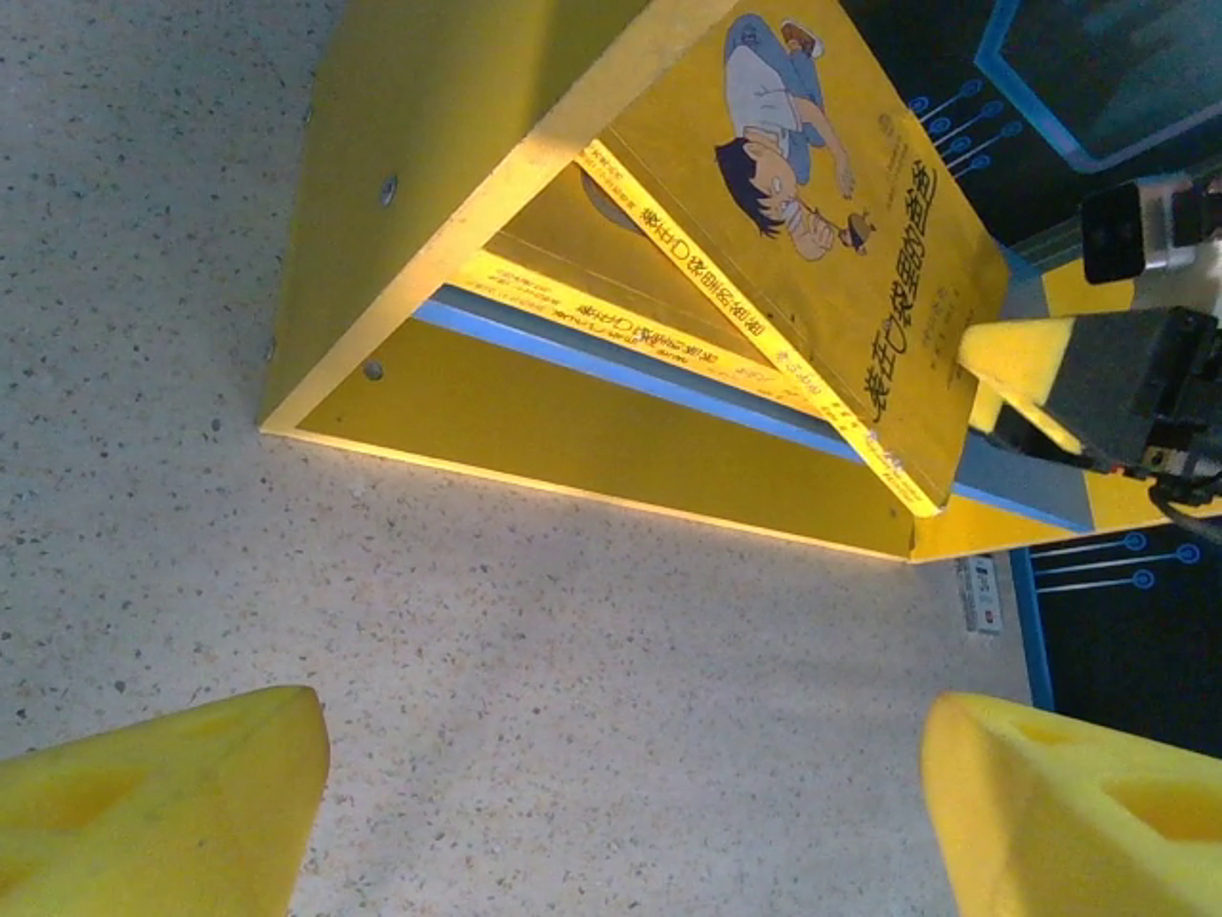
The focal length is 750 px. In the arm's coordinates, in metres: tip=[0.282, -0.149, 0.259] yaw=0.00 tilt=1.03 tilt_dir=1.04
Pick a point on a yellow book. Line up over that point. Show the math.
Yellow book: pixel (569, 262)
Where the gripper would land: (190, 729)
Gap right in the picture: about 0.043 m
Gap up in the picture: about 0.130 m
Picture right, in the arm's axes = (cos(yaw), sin(yaw)) = (cos(0.00), sin(0.00)) = (1.000, 0.000)
Picture up, in the arm's axes = (-sin(yaw), cos(yaw)) = (0.000, 1.000)
Move = gap right * picture right + gap up * picture up = 0.043 * (1.000, 0.000) + 0.130 * (0.000, 1.000) = (0.043, 0.130) m
New position = tip + move = (0.282, -0.149) + (0.043, 0.130) = (0.325, -0.019) m
Length of the move = sqrt(0.043^2 + 0.130^2) = 0.137 m
Lined up before the move (within 0.02 m)? 0.137 >= 0.02, so no
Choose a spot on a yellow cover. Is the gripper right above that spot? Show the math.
Yellow cover: pixel (774, 163)
Where the gripper would land: (190, 729)
Gap right in the picture: about 0.112 m
Gap up in the picture: about 0.189 m
Picture right, in the arm's axes = (cos(yaw), sin(yaw)) = (cos(0.00), sin(0.00)) = (1.000, 0.000)
Picture up, in the arm's axes = (-sin(yaw), cos(yaw)) = (0.000, 1.000)
Move = gap right * picture right + gap up * picture up = 0.112 * (1.000, 0.000) + 0.189 * (0.000, 1.000) = (0.112, 0.189) m
New position = tip + move = (0.282, -0.149) + (0.112, 0.189) = (0.394, 0.040) m
Length of the move = sqrt(0.112^2 + 0.189^2) = 0.220 m
Lined up (within 0.02 m)? 0.220 >= 0.02, so no
